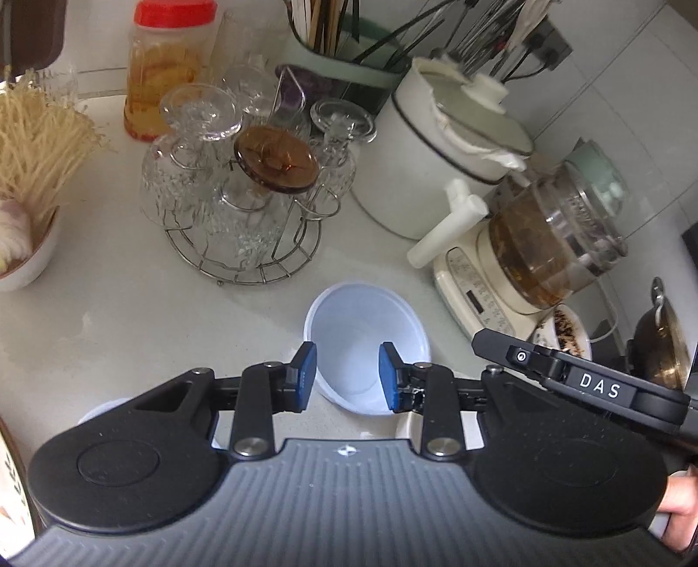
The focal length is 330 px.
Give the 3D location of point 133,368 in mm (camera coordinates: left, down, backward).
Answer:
(167, 74, -206)

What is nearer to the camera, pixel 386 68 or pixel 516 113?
pixel 386 68

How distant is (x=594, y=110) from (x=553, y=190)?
0.663 m

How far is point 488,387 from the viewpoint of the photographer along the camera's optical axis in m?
0.087

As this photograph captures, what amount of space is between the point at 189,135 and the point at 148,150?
0.046 meters

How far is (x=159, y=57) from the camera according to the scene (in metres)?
0.240

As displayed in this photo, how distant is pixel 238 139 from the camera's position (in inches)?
7.19

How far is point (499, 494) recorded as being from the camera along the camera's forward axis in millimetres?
43

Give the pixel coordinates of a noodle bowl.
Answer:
(26, 183)

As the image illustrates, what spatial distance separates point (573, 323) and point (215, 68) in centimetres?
62.2

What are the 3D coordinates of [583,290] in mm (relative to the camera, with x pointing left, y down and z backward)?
(-576, 43, -650)

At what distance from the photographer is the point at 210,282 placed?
10.75 inches

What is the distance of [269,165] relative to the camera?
0.188 m

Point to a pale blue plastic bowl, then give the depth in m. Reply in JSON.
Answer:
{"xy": [366, 336], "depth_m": 0.314}

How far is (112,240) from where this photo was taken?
24.3cm

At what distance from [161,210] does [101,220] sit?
6.5cm

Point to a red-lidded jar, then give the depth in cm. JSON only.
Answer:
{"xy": [163, 65], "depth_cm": 25.1}

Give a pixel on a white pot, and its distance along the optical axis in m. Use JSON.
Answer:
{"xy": [441, 152], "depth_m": 0.306}

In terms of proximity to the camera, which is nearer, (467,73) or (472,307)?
(472,307)

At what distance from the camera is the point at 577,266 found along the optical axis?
321 mm
